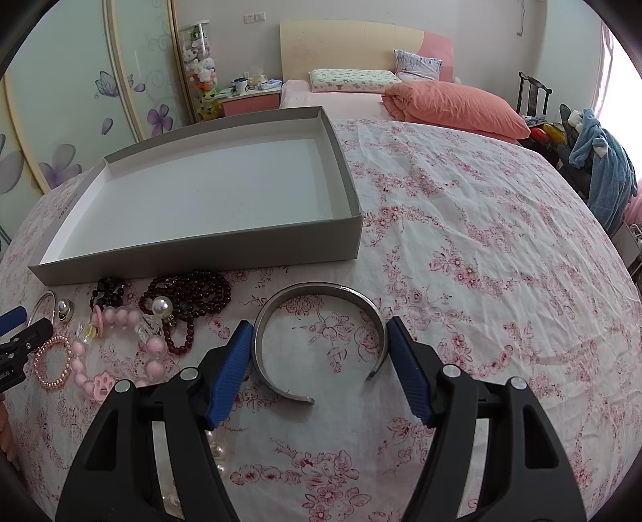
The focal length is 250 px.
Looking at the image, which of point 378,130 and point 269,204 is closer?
point 269,204

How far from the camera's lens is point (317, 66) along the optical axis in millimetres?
1528

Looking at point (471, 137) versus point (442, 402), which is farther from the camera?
point (471, 137)

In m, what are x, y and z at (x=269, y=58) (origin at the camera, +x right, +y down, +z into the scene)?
(-0.420, -1.642, 1.486)

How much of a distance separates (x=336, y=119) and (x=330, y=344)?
301mm

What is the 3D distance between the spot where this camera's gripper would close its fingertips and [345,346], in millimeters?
17

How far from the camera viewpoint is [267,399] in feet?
0.332

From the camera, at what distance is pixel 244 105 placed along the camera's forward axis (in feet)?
4.998

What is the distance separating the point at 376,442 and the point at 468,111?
1.195 m

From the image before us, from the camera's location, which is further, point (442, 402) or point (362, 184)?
point (362, 184)

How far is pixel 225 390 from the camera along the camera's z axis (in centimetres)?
7.3

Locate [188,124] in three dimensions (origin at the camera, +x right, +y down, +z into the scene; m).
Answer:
(-1.180, -1.220, 1.741)

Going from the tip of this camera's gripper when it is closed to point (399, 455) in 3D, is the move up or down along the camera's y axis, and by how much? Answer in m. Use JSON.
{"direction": "down", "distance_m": 0.051}

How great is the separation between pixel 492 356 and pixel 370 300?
0.263 ft

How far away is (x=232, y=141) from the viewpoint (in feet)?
0.852

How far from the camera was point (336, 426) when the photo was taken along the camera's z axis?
0.306 feet

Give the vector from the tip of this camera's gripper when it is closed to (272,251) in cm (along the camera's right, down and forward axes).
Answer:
(-2.8, -4.2, 0.5)

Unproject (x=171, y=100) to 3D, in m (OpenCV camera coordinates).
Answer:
(-1.181, -1.260, 1.383)

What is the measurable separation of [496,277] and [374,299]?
0.300 feet

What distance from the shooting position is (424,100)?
2.663 feet

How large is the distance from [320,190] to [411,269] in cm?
9.6

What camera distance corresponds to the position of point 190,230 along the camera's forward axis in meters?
0.170

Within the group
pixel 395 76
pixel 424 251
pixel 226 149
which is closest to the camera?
pixel 424 251

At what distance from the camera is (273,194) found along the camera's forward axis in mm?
192

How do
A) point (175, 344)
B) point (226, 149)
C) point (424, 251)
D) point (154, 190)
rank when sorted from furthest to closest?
point (226, 149) → point (154, 190) → point (424, 251) → point (175, 344)

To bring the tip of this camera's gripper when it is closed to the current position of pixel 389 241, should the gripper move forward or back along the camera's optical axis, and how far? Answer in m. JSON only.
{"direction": "forward", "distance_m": 0.032}
